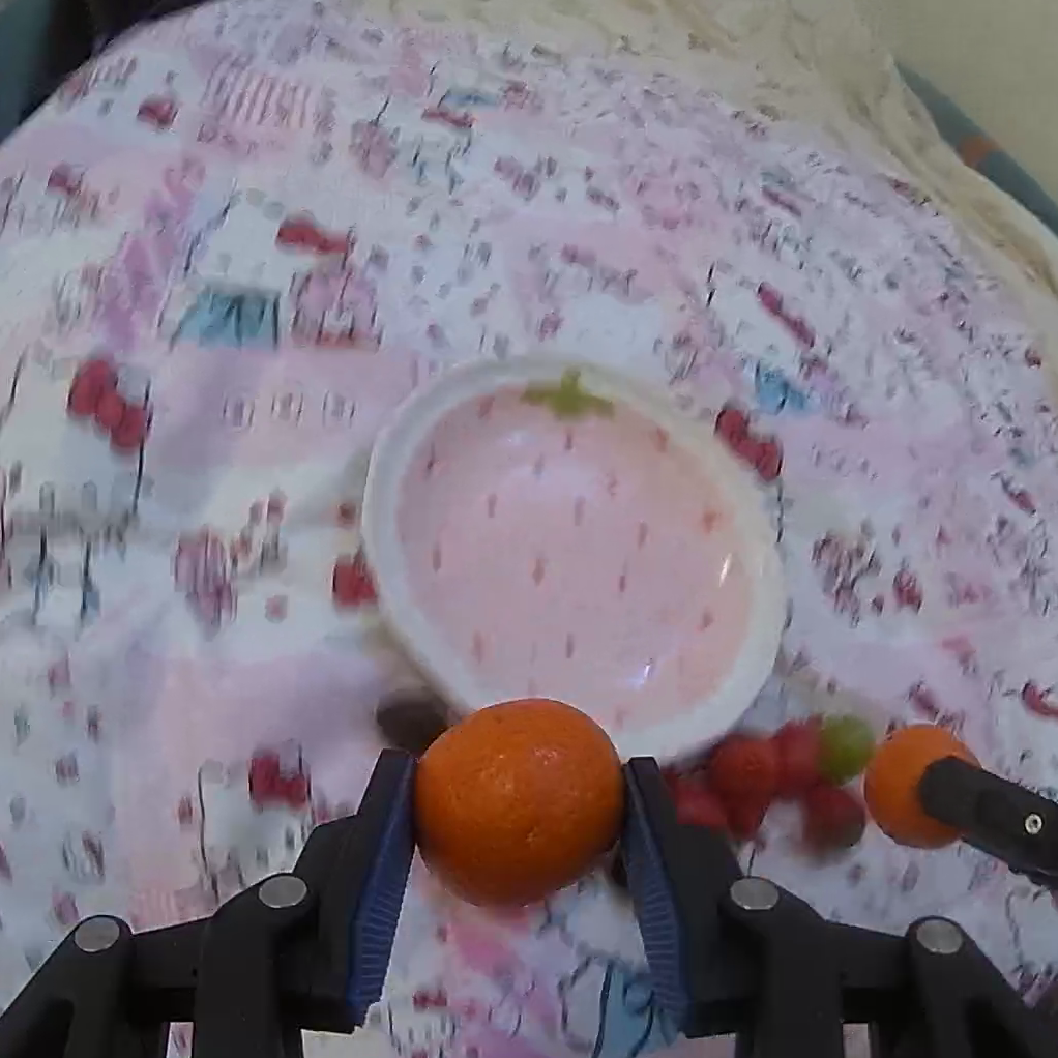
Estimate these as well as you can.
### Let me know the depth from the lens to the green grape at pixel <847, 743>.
Approx. 26.9 cm.

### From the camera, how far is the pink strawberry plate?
Approx. 29.7 cm.

